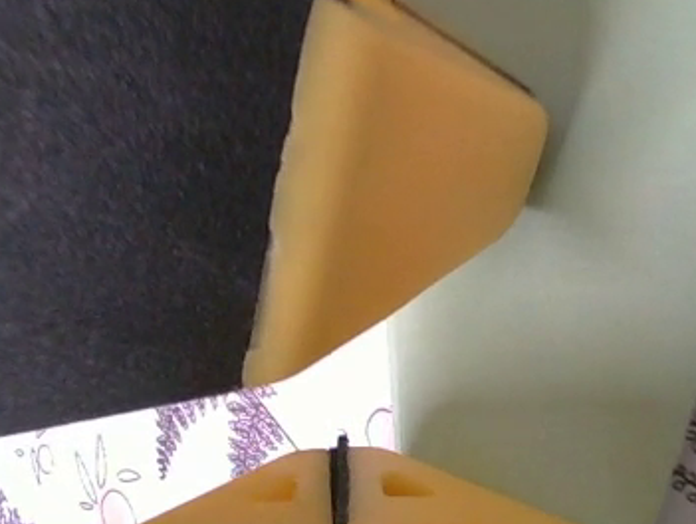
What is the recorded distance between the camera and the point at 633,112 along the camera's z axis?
0.083 metres

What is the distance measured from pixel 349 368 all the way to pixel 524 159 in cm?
4.3

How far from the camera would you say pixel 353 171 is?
0.062 meters

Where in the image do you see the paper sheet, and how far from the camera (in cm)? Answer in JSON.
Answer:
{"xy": [621, 114], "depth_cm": 8.4}

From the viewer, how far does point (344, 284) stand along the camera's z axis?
0.069m

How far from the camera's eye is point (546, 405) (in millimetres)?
95

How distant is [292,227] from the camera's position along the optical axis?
62 millimetres

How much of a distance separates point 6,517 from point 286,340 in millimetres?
135

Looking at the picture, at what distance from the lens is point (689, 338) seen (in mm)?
84

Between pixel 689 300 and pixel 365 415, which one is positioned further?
pixel 365 415

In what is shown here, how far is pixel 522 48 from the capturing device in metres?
0.090

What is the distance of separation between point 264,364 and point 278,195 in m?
0.016

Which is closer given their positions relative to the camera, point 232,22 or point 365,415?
point 232,22

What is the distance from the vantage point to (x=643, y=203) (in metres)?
0.084

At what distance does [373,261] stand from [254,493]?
0.028m

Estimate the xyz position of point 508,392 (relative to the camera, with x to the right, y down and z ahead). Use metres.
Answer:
(0.020, 0.016, 0.098)

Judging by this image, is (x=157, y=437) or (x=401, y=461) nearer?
(x=401, y=461)

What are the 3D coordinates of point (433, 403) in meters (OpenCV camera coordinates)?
(0.011, 0.018, 0.104)
